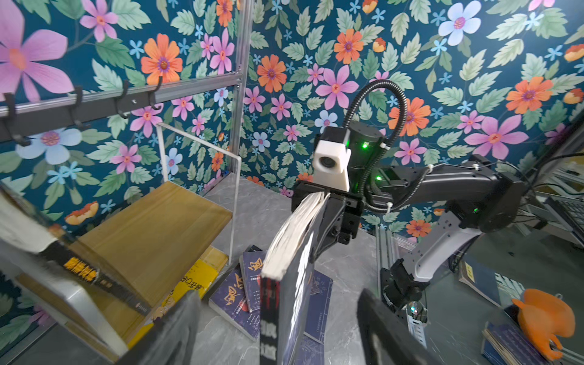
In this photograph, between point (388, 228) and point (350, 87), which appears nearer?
point (350, 87)

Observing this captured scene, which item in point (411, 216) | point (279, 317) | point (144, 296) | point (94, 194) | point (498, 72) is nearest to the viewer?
point (279, 317)

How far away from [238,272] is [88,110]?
18.71 inches

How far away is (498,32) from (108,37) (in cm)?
88.3

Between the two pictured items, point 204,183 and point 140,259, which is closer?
point 140,259

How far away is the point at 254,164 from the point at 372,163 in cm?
74.1

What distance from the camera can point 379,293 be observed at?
0.66m

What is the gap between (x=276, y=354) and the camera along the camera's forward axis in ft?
0.40

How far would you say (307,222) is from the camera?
0.16 meters

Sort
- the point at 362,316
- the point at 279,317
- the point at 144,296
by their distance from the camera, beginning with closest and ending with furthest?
the point at 362,316
the point at 279,317
the point at 144,296

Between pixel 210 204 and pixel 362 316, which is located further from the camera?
pixel 210 204

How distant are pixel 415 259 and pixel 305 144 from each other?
0.53 metres

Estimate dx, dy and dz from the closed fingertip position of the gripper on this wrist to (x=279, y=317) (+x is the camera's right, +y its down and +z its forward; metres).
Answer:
(0.000, 0.020, 0.022)

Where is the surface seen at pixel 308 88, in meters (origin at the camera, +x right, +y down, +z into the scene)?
(0.103, -0.332, 0.750)

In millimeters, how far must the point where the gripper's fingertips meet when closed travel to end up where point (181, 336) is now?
40

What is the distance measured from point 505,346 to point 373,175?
0.71 meters

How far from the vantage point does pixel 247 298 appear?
1.732ft

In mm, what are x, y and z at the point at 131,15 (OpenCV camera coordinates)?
(-287, -306, 394)

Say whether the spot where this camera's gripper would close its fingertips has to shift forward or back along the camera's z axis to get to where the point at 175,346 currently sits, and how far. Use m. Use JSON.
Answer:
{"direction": "back", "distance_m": 0.021}

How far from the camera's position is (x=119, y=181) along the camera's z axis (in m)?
0.51

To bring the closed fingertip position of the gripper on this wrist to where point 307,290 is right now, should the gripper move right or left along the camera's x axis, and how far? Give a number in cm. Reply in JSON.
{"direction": "right", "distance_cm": 3.0}

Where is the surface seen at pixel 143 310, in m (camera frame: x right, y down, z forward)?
(-0.193, 0.167, 0.288)

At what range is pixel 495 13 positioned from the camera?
0.50 meters

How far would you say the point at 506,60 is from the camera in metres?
0.53

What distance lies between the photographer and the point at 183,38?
0.52 meters

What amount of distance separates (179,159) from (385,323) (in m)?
0.72

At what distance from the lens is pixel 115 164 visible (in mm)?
481
